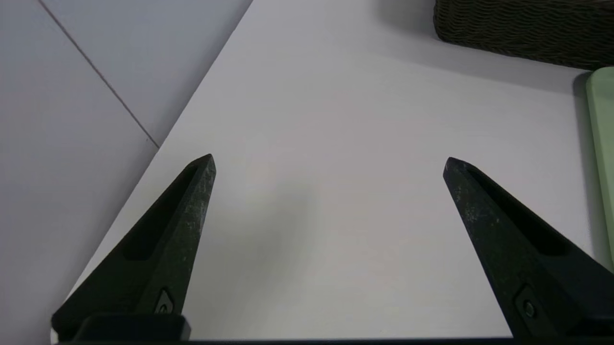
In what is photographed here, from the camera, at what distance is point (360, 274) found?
0.26 meters

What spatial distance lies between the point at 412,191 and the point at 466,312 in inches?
4.29

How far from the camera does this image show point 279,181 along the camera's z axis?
300 millimetres

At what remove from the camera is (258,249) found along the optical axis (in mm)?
269

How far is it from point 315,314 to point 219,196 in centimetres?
13.6

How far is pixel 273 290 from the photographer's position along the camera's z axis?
253 mm

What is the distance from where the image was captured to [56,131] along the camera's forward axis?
0.732ft

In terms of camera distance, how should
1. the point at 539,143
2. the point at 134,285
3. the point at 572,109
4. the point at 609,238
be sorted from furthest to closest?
the point at 572,109 → the point at 539,143 → the point at 609,238 → the point at 134,285

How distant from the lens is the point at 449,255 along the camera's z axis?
265 mm

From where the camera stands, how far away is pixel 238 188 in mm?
297

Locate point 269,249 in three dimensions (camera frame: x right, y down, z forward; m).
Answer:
(-0.032, 0.065, 0.269)

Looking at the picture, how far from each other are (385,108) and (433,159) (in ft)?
0.26

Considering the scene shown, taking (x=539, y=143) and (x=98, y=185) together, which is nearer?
(x=98, y=185)

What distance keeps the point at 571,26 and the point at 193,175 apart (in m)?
0.41

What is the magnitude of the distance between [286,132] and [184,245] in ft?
0.82

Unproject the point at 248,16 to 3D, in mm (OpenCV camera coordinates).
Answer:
(-79, -216, 420)

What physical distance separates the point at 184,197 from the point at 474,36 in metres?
0.40

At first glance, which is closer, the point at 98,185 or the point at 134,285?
the point at 134,285

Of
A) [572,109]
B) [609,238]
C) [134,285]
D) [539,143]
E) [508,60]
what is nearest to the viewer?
[134,285]

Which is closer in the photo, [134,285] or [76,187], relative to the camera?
[134,285]

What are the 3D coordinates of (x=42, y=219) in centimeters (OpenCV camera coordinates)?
(-19.7, 3.4, 22.9)

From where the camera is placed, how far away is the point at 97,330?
5.6 cm

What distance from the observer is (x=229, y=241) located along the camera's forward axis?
27.3 cm
